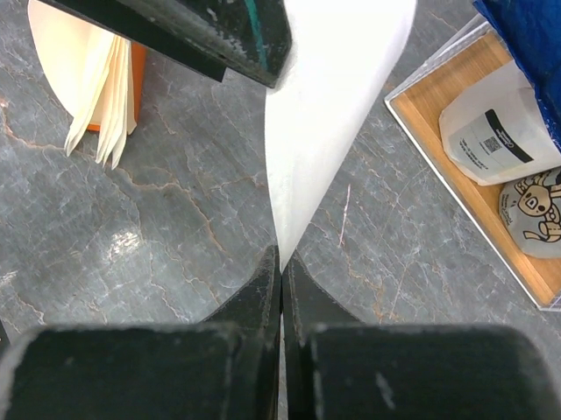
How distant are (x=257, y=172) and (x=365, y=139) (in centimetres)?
13.1

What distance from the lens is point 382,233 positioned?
1.313 feet

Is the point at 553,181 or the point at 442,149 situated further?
the point at 442,149

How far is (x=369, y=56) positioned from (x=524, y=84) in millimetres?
295

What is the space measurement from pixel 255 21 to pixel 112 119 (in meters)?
0.245

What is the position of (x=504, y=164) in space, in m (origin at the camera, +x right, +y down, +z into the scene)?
(0.224, -0.045, 0.371)

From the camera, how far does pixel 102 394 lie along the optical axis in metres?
0.031

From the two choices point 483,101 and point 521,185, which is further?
point 521,185

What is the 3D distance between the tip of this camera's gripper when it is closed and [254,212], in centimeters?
22.4

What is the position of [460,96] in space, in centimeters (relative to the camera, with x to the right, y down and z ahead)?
(19.5, -12.3, 40.3)

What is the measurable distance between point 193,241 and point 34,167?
0.151 metres

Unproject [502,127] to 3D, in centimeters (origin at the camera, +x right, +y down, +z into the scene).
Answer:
(20.7, -7.7, 34.6)

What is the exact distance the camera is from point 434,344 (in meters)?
0.033

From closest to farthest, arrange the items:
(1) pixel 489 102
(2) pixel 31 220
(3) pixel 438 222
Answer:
(2) pixel 31 220 → (1) pixel 489 102 → (3) pixel 438 222

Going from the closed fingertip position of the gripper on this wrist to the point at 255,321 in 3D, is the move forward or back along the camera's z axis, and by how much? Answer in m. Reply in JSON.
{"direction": "back", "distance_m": 0.071}

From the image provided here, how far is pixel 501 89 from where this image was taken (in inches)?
13.39

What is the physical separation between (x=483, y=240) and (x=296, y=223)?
38.4cm

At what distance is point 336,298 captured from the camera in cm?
37.4

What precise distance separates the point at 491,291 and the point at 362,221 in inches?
6.80

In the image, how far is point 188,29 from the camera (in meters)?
0.083

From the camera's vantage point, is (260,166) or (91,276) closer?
(91,276)

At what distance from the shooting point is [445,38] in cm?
47.5

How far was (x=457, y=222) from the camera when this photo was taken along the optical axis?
0.426 meters

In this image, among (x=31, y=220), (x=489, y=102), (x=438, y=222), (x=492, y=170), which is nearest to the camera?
(x=31, y=220)

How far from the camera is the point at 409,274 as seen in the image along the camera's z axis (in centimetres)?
39.8

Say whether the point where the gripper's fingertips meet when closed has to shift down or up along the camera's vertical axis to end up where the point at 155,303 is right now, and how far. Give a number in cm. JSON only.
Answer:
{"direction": "down", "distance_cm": 6.4}

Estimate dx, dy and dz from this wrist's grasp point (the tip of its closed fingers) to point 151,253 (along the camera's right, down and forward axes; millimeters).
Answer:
(-116, 21, 191)
